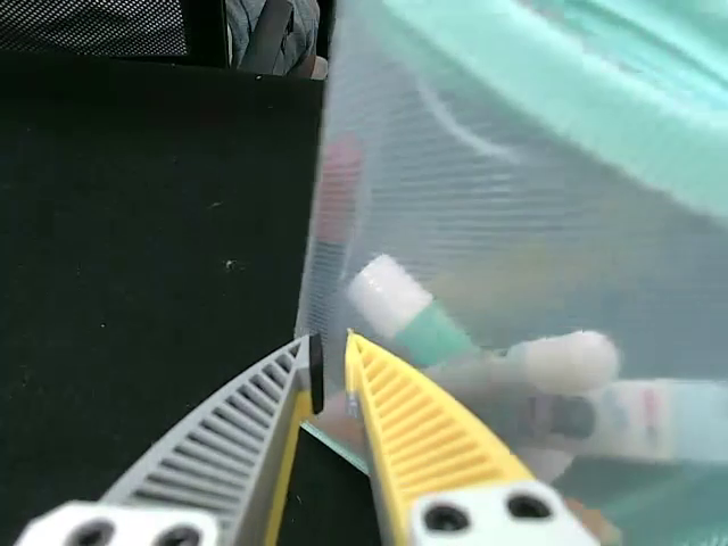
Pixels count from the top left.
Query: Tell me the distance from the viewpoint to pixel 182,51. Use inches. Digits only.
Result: 23.9
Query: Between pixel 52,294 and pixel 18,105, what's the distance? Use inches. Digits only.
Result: 6.7
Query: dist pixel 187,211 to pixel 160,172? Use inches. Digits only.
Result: 1.6
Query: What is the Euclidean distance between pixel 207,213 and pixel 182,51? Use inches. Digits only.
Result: 14.4
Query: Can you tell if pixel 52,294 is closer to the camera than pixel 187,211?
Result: yes
